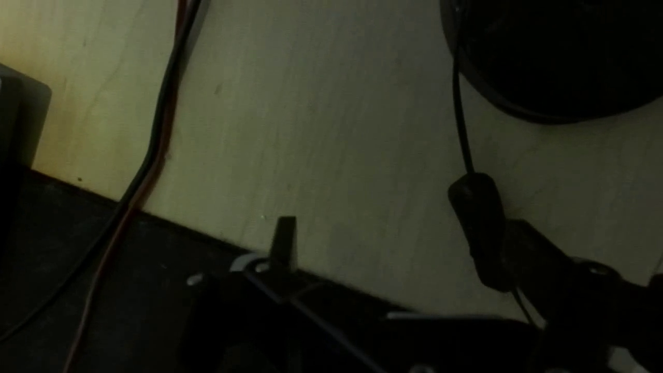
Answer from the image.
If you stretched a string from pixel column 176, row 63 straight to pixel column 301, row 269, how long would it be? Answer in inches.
4.8 in
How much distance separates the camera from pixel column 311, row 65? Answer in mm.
183 mm, roughly.
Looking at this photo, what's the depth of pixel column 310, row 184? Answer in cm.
It's 19.5 cm away.
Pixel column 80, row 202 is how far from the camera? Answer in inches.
Looks like 8.0 in.
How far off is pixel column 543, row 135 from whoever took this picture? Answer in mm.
Around 185 mm.
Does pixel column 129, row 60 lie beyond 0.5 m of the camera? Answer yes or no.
no
